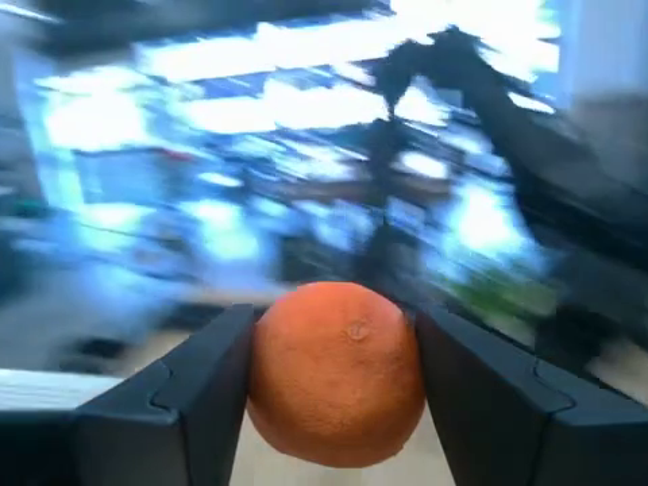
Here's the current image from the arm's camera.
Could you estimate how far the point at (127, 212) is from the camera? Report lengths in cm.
Approx. 357.1cm
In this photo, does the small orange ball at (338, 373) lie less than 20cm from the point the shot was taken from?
Yes
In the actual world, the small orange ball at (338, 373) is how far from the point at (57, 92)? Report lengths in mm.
Approx. 4207mm
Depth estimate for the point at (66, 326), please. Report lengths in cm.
Approx. 268.8cm
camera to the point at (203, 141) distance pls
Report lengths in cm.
Approx. 344.8cm
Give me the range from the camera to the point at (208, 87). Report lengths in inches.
Approx. 132.4in
